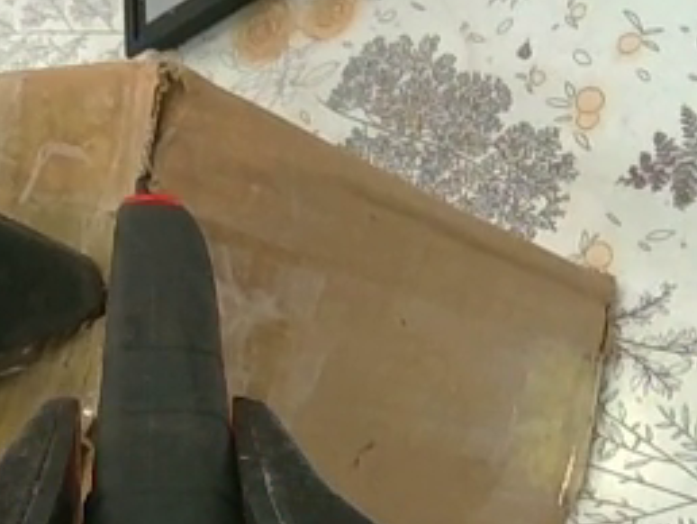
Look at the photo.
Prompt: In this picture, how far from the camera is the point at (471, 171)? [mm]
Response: about 434mm

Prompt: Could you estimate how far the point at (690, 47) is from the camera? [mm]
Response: about 394mm

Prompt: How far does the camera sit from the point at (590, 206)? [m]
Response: about 0.400m

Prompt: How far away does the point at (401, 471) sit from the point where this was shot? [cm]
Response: about 31.2cm

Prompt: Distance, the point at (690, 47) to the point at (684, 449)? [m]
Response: about 0.140m

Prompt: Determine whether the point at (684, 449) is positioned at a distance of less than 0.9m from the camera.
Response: yes

